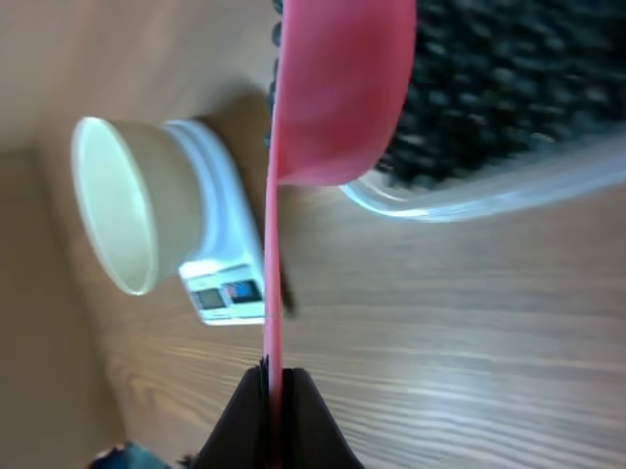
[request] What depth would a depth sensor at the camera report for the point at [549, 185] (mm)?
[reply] 150 mm
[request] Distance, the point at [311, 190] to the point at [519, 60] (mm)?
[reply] 181 mm
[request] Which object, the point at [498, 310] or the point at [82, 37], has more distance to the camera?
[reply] The point at [82, 37]
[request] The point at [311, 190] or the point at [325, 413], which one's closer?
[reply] The point at [325, 413]
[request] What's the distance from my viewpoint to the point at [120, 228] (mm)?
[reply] 445 mm
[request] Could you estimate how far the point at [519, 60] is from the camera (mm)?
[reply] 179 mm
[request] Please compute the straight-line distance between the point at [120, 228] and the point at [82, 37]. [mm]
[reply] 321 mm
